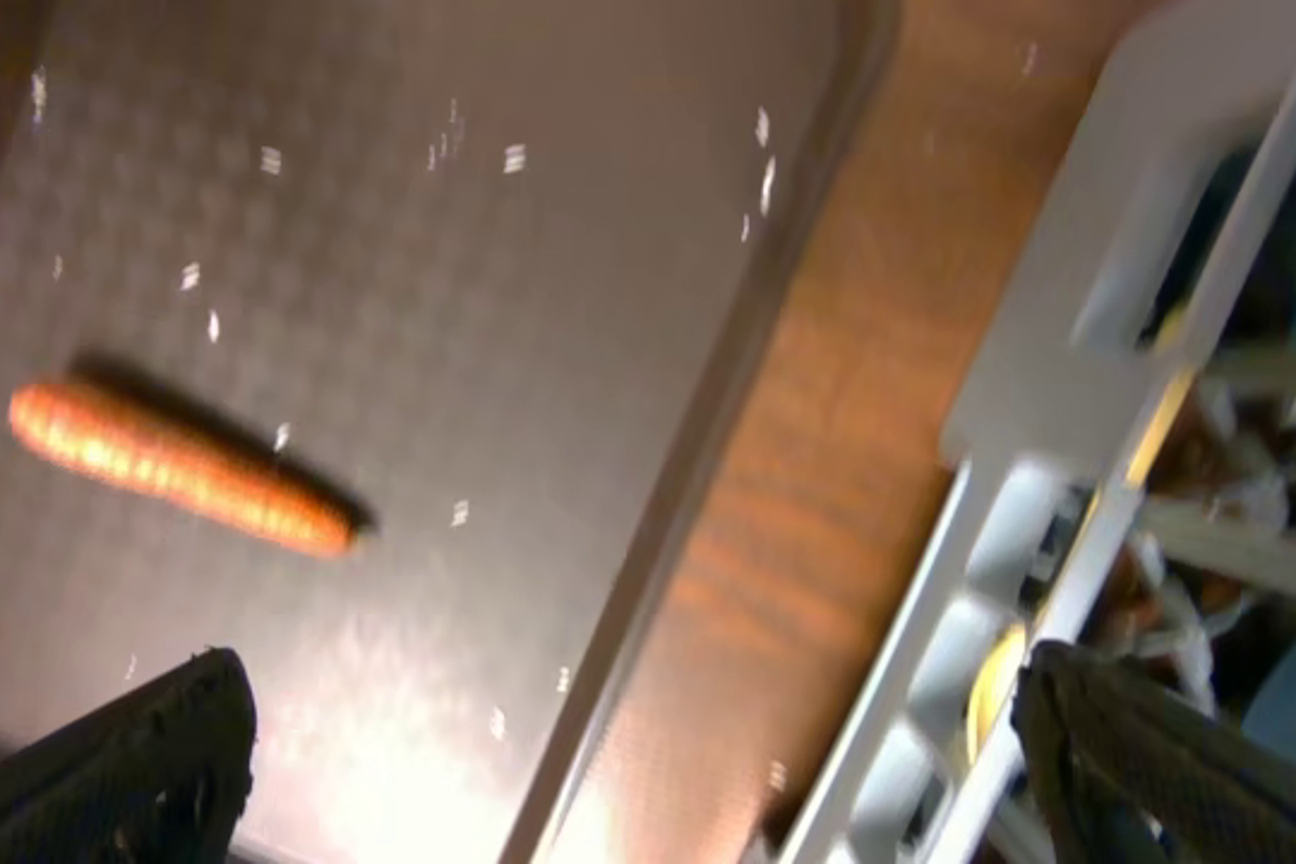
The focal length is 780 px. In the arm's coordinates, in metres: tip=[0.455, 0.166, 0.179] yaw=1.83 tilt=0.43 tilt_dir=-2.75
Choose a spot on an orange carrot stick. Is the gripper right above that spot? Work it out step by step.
Orange carrot stick: at (80, 423)
Going straight down, the gripper lands at: (652, 524)
Gap right in the image ≈ -0.201 m
Gap up in the image ≈ 0.035 m
Image right, in the arm's axes = (cos(yaw), sin(yaw)) = (cos(1.83), sin(1.83)) = (-0.256, 0.967)
Image up, in the arm's axes = (-sin(yaw), cos(yaw)) = (-0.967, -0.256)
Move = gap right × image right + gap up × image up = -0.201 × (-0.256, 0.967) + 0.035 × (-0.967, -0.256) = (0.018, -0.203) m
New position = tip + move = (0.455, 0.166) + (0.018, -0.203) = (0.473, -0.037) m
Length of the move = √(0.018² + (-0.203)²) = 0.204 m
Lined up (within 0.02 m)? 0.204 ≥ 0.02, so no
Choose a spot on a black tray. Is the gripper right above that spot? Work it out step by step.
Black tray: at (490, 320)
Going straight down, the gripper lands at: (652, 524)
Gap right in the image ≈ -0.058 m
Gap up in the image ≈ 0.072 m
Image right, in the arm's axes = (cos(yaw), sin(yaw)) = (cos(1.83), sin(1.83)) = (-0.256, 0.967)
Image up, in the arm's axes = (-sin(yaw), cos(yaw)) = (-0.967, -0.256)
Move = gap right × image right + gap up × image up = -0.058 × (-0.256, 0.967) + 0.072 × (-0.967, -0.256) = (-0.055, -0.075) m
New position = tip + move = (0.455, 0.166) + (-0.055, -0.075) = (0.400, 0.091) m
Length of the move = √((-0.055)² + (-0.075)²) = 0.093 m
Lined up (within 0.02 m)? 0.093 ≥ 0.02, so no
